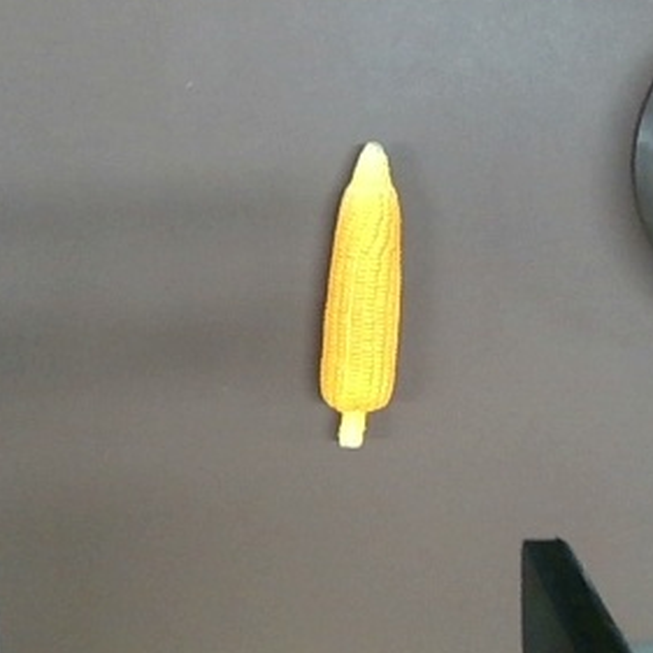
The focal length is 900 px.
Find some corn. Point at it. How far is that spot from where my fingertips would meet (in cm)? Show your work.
Where the fingertips would meet: at (260, 556), depth ≈ 16.4 cm
Corn: at (363, 307), depth ≈ 59.6 cm
Forward = object depth − fingertip depth = 59.6 − 16.4 = 43.2 cm
Right of the fingertips ≈ 4.0 cm
Down from the fingertips ≈ -0.8 cm
Total distance = √(forward² + right² + down²) = √(43.2² + 4.0² + (-0.8)²) = 43.4 cm
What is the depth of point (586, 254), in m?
0.63
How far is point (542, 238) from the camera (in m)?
0.62
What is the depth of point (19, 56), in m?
0.61
